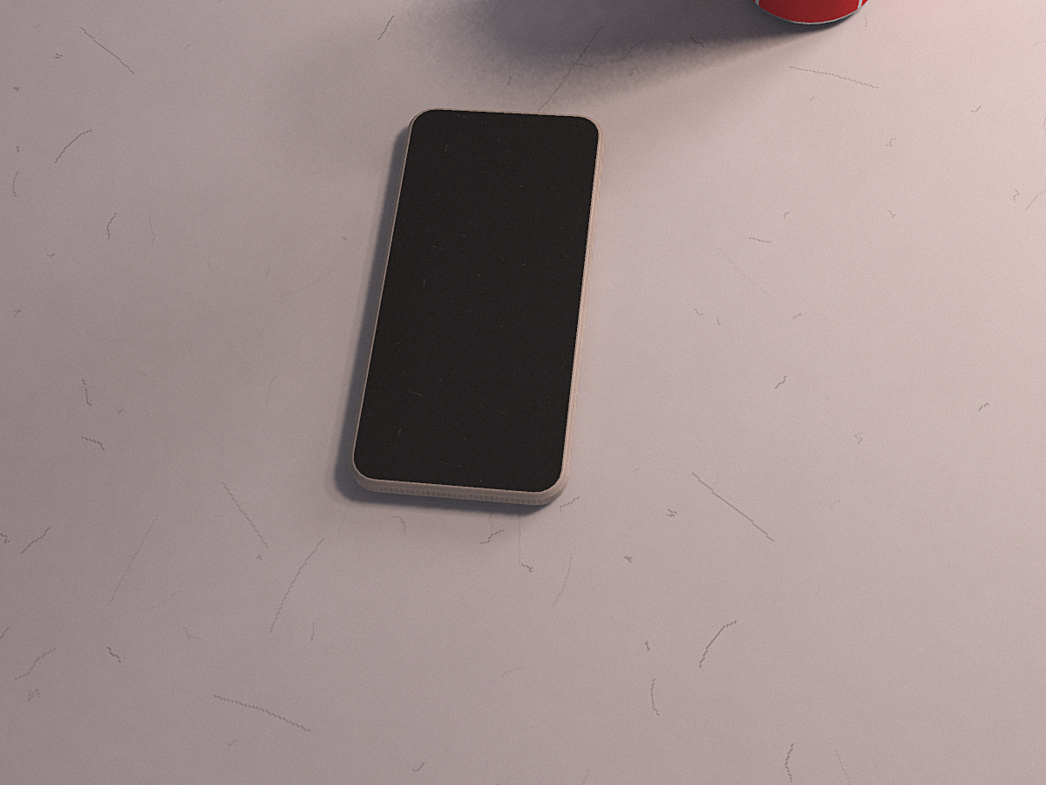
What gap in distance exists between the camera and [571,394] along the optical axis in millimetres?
452

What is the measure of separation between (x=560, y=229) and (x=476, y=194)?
3.3cm

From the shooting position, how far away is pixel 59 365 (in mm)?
480

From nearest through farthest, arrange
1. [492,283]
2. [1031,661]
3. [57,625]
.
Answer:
1. [1031,661]
2. [57,625]
3. [492,283]

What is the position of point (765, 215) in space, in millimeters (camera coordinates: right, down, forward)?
(85, -62, 485)

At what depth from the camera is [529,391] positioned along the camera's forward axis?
0.454 metres

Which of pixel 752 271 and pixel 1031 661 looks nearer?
pixel 1031 661

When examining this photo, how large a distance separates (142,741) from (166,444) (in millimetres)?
98

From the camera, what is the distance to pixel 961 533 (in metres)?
0.432

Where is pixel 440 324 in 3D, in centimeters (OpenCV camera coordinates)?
(-2.8, -2.3, 46.7)

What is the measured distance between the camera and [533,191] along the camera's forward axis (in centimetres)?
48.6

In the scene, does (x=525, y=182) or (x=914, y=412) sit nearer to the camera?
(x=914, y=412)

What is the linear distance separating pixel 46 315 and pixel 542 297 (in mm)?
176

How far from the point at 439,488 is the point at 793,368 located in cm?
12.3

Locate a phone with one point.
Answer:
(481,309)

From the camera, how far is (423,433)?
45.0cm

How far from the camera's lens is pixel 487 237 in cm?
48.0

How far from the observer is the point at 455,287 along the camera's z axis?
47.2 cm
